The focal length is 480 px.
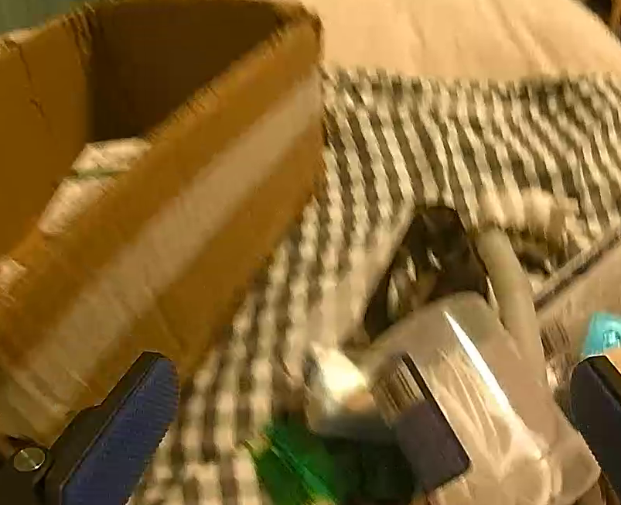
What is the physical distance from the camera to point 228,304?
255 mm

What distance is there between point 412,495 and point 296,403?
7.9 centimetres

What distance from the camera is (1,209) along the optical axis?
1.077 feet

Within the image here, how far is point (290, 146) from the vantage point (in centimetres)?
27.8

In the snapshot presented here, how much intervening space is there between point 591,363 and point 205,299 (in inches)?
7.12

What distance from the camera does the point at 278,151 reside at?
265mm

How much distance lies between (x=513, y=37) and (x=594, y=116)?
0.146 meters

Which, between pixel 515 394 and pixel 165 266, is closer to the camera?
pixel 515 394

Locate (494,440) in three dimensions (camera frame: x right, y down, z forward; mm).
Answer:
(59, 64, 142)

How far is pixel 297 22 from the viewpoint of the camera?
262 mm

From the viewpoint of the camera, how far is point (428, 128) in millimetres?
394

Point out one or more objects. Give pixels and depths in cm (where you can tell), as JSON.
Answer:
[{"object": "open cardboard box", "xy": [98, 188]}, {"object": "green packet", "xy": [307, 467], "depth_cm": 21.0}]

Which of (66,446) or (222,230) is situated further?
(222,230)

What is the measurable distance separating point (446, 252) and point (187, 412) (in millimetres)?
165

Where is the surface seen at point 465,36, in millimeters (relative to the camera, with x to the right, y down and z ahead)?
(166, -237, 463)

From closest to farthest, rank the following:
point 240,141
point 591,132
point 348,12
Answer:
1. point 240,141
2. point 591,132
3. point 348,12

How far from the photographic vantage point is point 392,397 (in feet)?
0.538

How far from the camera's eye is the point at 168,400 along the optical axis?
0.101m
